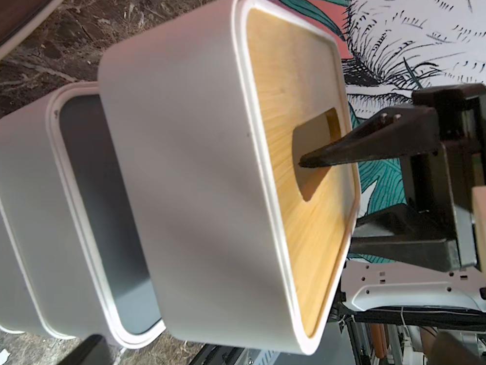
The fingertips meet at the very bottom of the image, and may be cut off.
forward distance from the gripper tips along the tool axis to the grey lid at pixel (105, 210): 6.3 centimetres
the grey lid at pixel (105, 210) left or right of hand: Left
